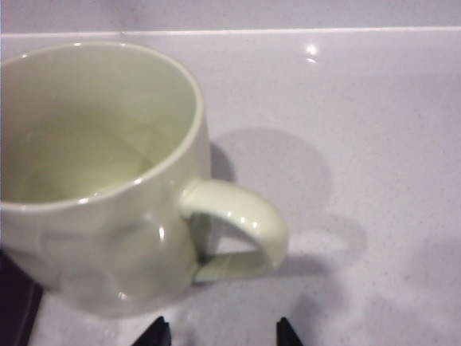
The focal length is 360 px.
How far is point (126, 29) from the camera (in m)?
0.340
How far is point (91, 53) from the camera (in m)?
0.152
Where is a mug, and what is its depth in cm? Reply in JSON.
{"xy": [110, 194], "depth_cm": 10.3}
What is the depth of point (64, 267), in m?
0.123
